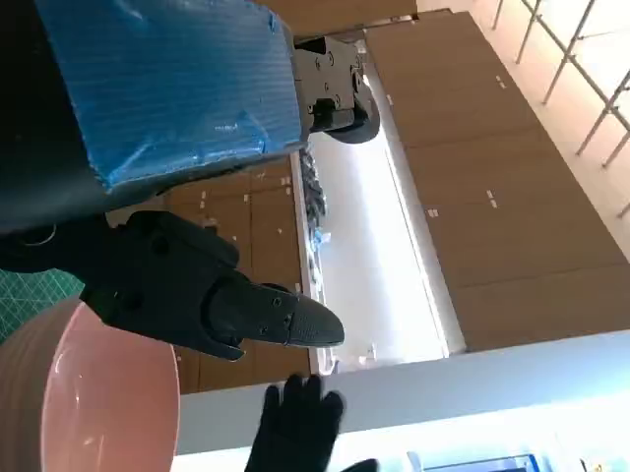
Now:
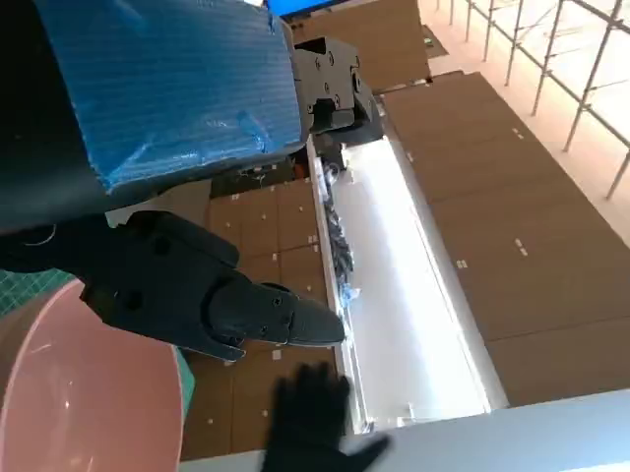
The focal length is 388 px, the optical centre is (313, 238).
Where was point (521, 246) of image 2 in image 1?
[491, 197]
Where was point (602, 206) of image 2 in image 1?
[572, 162]
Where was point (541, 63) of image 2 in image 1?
[532, 6]
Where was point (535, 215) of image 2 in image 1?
[509, 167]
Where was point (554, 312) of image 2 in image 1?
[516, 262]
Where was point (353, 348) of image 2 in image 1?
[322, 291]
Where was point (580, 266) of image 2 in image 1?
[545, 220]
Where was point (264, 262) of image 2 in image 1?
[235, 203]
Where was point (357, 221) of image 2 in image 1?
[332, 165]
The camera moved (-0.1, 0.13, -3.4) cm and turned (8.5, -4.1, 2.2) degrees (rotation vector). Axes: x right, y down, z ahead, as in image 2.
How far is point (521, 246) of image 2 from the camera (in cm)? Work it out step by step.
In image 1: (491, 197)
Lens distortion: small
With the camera's turn undone = (491, 197) rotated by (-8.5, 4.1, -2.2) degrees = (524, 247)
Shift in x = 524 − 521 = 3 px, too small to triangulate
Depth by eye ≈ 199.5 cm
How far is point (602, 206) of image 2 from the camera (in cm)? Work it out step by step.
In image 1: (572, 162)
Lens distortion: small
With the camera's turn undone = (572, 162) rotated by (-8.5, 4.1, -2.2) degrees = (606, 207)
Shift in x = 606 − 602 = 4 px, too small to triangulate
Depth by eye ≈ 262.5 cm
